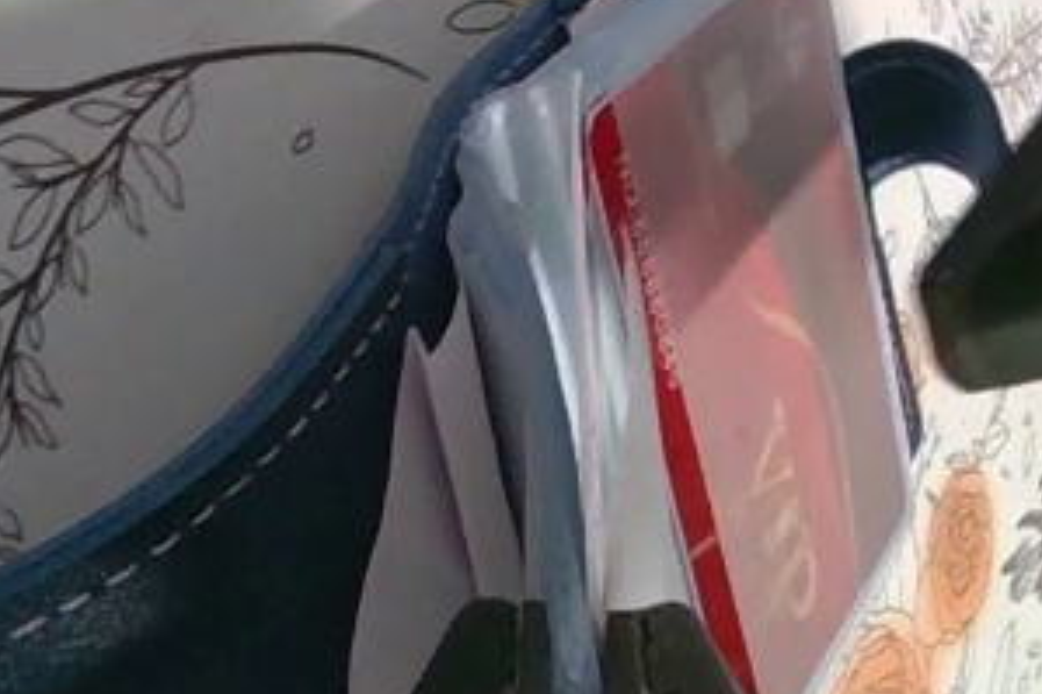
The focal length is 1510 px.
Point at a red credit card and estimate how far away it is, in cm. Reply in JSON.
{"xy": [726, 190], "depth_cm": 16.9}
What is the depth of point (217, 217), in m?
0.130
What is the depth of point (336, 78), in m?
0.142
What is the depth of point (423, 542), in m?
0.137
